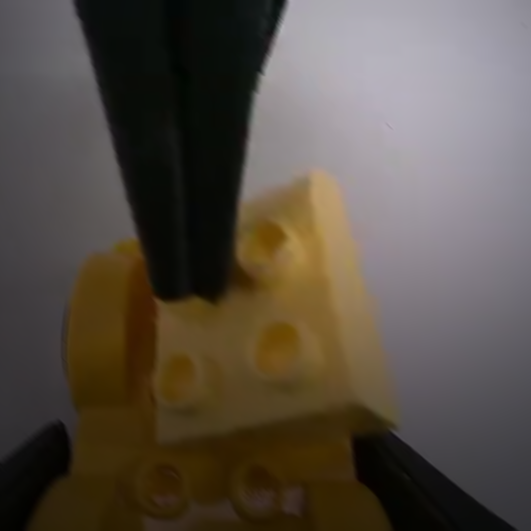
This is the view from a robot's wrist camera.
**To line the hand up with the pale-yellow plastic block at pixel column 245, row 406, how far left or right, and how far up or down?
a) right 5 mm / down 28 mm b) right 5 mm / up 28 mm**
b) right 5 mm / up 28 mm

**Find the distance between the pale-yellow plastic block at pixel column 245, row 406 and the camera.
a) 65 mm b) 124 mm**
a) 65 mm

